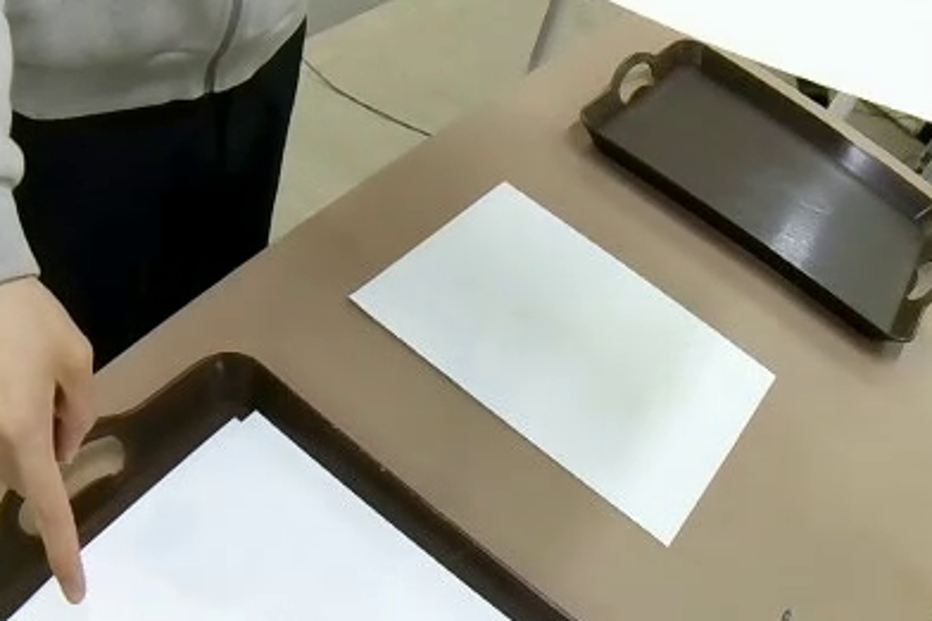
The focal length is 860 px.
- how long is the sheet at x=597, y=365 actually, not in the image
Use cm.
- 29.2 cm
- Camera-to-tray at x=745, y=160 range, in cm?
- 88.2 cm
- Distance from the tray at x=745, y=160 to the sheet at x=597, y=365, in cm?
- 36.4 cm
